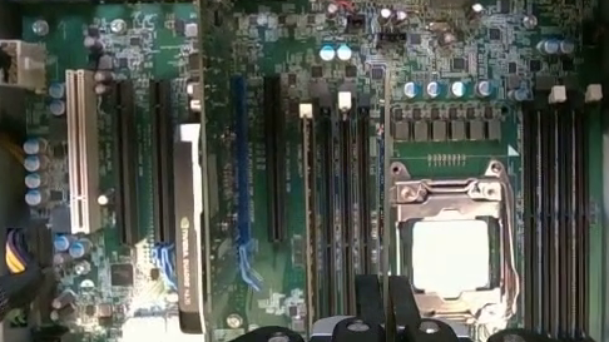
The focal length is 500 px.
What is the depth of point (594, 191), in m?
0.28
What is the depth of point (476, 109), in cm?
27.9
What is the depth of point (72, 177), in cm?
25.5
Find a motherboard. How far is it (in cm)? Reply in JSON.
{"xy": [233, 159], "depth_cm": 25.0}
